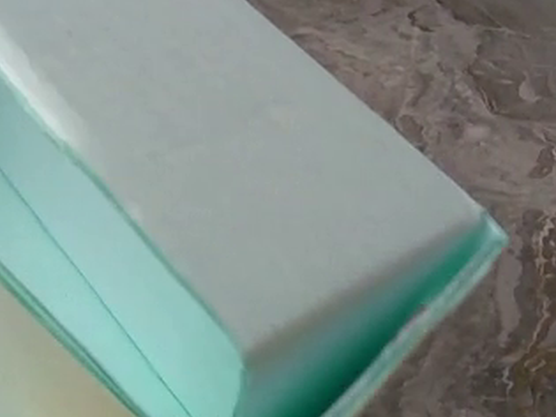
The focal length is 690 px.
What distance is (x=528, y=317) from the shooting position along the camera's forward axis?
0.390 metres

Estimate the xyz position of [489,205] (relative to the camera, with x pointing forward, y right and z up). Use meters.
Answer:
(0.460, 0.134, 0.001)

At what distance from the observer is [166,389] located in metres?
0.162

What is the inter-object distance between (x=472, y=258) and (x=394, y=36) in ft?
1.920

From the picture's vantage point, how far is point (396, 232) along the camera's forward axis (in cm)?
7.2

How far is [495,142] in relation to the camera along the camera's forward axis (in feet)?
1.677

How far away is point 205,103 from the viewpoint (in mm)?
77

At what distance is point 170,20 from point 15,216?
116 millimetres

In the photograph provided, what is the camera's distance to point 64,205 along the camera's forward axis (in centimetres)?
16.8

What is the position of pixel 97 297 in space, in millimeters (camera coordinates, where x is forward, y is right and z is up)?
(173, -46, -23)

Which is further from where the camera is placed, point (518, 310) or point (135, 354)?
point (518, 310)

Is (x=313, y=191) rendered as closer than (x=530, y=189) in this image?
Yes

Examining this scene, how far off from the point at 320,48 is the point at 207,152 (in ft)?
1.872

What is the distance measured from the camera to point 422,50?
61.5cm

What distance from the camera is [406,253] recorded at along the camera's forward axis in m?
0.071

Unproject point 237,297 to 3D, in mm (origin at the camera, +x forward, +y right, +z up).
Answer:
(62, -4, -8)

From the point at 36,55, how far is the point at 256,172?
28mm

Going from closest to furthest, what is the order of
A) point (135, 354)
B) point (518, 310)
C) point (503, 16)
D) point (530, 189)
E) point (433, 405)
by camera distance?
point (135, 354), point (433, 405), point (518, 310), point (530, 189), point (503, 16)

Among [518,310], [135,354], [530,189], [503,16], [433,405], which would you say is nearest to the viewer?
[135,354]

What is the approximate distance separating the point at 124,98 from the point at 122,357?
104mm

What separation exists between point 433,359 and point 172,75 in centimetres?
31.9

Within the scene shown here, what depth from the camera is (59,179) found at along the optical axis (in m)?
0.165

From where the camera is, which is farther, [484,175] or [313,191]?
[484,175]
